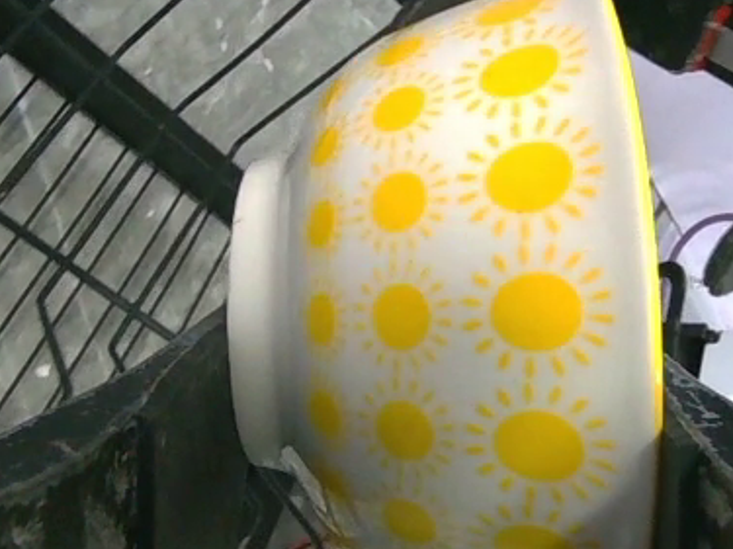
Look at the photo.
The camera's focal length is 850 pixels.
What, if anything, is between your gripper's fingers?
A white bowl with a yellow sun pattern is between my gripper's fingers.
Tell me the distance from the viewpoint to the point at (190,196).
I'd estimate 45.8 centimetres.
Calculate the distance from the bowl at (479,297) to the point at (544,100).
Roughly 2.6 centimetres in a straight line.
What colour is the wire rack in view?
The wire rack is black.
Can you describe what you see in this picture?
A white bowl decorated with rows of yellow suns is tipped on its side between dark gripper fingers, with a black wire rack and a grey surface behind it.
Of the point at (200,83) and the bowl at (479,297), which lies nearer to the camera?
The bowl at (479,297) is closer.
